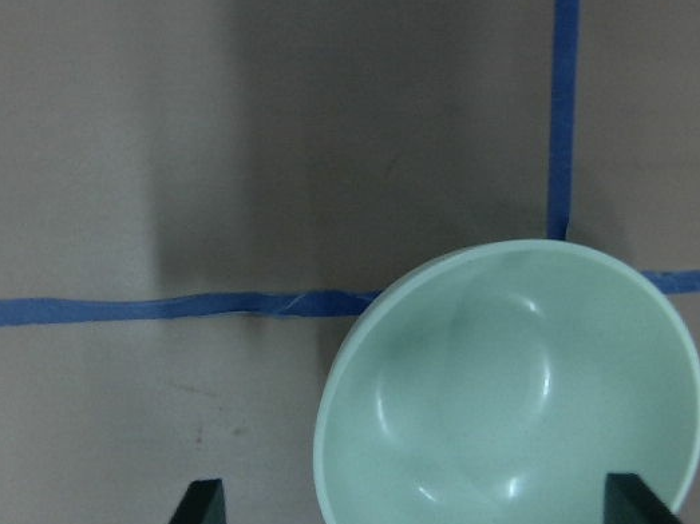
Prompt: Hey, is the hand aimed at the green bowl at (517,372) to within about 2.1 cm? (yes/no)
Response: No

Prompt: How far forward, along the gripper's axis, is the green bowl from the tips of the jaws in centimeters?
Response: 7.0 cm along the approach axis.

